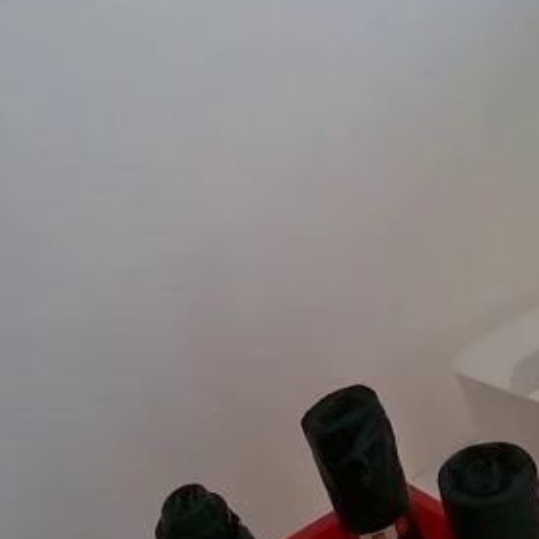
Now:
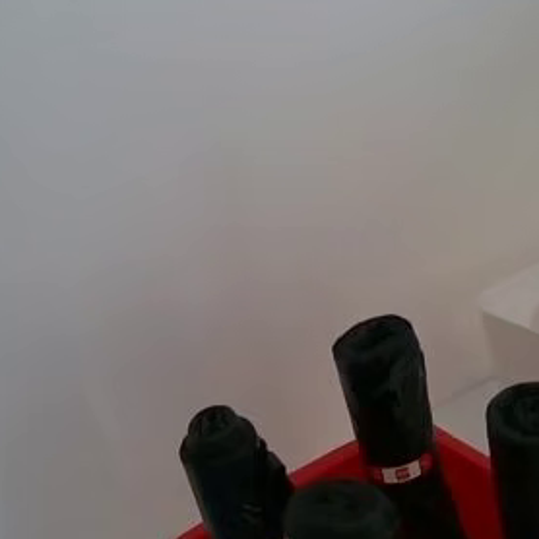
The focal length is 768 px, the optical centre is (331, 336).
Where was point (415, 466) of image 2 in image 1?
[392, 530]
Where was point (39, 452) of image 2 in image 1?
[35, 538]
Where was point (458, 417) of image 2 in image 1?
hidden
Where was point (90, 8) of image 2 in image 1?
[62, 119]
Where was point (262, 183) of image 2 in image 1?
[237, 265]
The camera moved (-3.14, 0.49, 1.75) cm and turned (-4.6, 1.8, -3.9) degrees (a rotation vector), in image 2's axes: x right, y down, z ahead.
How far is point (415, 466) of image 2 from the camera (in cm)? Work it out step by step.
Same point in image 1: (392, 530)
Lens distortion: small
Corrected for the turn = (392, 530) rotated by (4.6, -1.8, 3.9) degrees = (356, 468)
Parallax in x = 356 - 415 = -59 px
Pixels from centre = 356 - 331 = 25 px
Depth = (focal length × move right - pixels from centre × move ahead) / parallax = (768 × (-3.14) - 25 × 1.75) / (-59) = (-2411.52 - 43.75) / (-59) = -2455.27 / (-59) = 41.6 cm
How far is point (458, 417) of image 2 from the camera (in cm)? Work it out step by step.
Same point in image 1: hidden, so can't triangulate
Estimated depth ≈ 60.3 cm
